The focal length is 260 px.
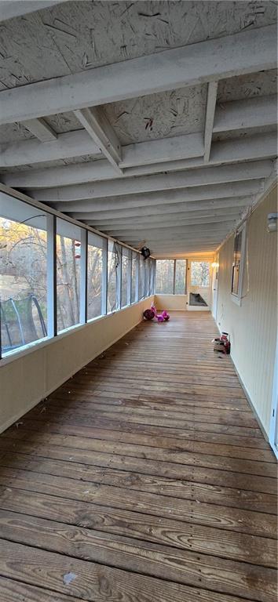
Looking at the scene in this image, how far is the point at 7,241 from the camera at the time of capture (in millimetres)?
2758

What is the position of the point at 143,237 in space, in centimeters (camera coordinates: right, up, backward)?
(10, 141, -582)

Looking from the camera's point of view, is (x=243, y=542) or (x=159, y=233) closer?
(x=243, y=542)

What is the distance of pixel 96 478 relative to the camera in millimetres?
1857

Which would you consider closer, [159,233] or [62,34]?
[62,34]

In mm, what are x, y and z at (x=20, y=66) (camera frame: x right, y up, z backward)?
(-566, 1119, -1242)

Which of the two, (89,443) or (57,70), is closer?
(57,70)

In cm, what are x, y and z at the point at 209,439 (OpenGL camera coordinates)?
(63, -123, -232)

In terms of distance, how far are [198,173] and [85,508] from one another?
278cm

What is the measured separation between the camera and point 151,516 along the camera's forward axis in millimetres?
1568

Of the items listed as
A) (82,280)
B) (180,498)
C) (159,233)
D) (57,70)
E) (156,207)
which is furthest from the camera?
(159,233)

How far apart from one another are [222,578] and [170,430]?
3.99 feet

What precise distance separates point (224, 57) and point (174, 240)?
5.16 meters

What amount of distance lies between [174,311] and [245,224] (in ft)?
25.7

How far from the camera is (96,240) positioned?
5086 millimetres

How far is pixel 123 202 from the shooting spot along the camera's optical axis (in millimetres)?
3205

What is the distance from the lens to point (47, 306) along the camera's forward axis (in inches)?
132

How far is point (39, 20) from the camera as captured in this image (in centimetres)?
103

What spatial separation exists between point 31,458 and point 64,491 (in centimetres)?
47

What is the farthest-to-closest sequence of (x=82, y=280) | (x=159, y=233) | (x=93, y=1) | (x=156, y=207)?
(x=159, y=233) → (x=82, y=280) → (x=156, y=207) → (x=93, y=1)

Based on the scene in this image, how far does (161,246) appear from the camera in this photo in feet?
24.5

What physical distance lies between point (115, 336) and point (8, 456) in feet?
12.6

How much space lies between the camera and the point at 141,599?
117cm
